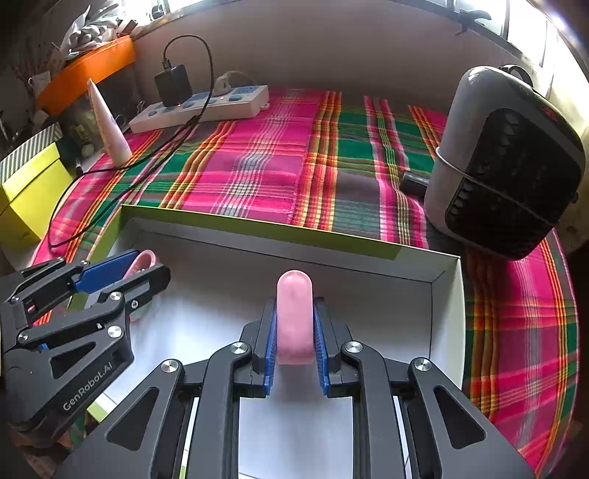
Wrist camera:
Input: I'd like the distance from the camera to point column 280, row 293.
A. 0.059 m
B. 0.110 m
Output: B.
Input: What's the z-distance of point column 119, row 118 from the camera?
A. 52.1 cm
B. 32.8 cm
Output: B.
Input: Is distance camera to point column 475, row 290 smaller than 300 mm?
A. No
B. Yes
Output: B.
